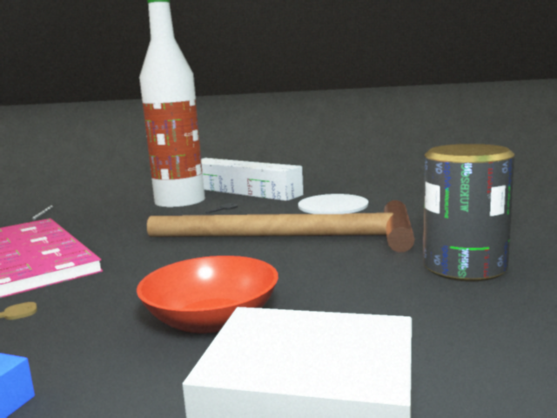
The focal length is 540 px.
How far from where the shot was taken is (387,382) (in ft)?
0.75

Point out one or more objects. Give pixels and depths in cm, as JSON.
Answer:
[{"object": "coaster", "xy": [333, 204], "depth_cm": 73.3}, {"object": "bottle", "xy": [171, 115], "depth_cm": 75.5}, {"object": "bowl", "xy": [206, 291], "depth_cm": 45.8}, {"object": "can", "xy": [467, 211], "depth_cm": 44.7}]

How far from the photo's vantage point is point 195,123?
784mm

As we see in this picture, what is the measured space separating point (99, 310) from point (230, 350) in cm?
22.9

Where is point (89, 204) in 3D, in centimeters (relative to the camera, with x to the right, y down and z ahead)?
(-29.4, -0.7, 83.4)

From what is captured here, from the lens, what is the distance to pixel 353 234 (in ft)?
1.97

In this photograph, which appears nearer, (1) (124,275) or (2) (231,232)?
(1) (124,275)

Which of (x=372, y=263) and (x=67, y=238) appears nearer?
(x=372, y=263)

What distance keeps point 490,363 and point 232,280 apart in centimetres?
21.3

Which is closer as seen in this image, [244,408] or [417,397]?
[244,408]

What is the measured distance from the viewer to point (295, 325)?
0.933 feet

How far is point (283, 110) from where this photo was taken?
2.39 metres

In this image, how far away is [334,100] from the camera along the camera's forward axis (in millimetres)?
2803

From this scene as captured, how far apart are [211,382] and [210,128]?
1.63m

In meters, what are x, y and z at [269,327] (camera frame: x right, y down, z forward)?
(-0.005, 0.063, 0.283)

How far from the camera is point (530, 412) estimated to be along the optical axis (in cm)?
29.3

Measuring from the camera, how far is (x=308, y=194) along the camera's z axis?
81.2cm

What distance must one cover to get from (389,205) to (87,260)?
1.112 feet
